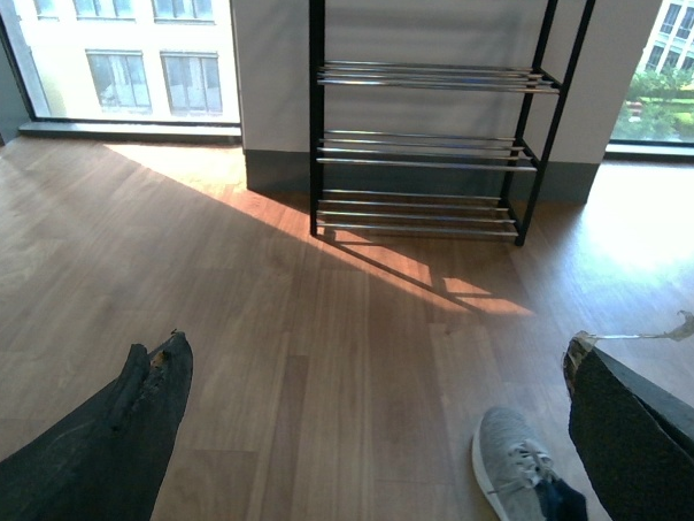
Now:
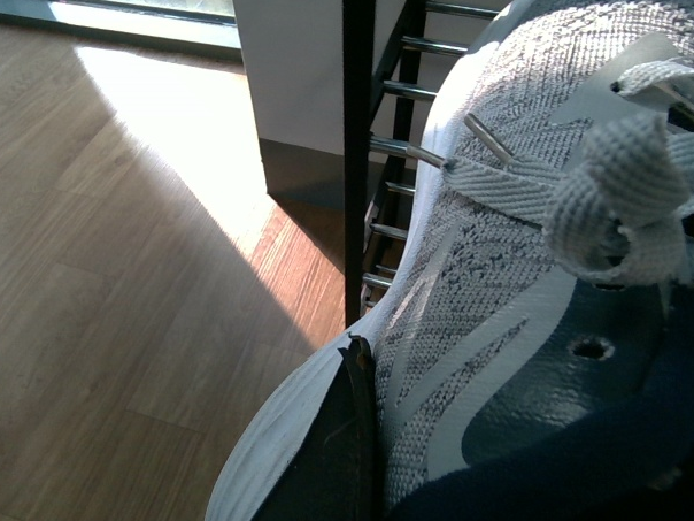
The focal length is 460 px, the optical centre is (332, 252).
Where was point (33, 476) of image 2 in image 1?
out of view
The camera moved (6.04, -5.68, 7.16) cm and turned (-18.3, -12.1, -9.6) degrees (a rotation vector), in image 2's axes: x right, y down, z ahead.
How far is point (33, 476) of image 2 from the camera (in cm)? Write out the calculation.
In image 1: out of view, so can't triangulate
Estimated depth ≈ 53.0 cm
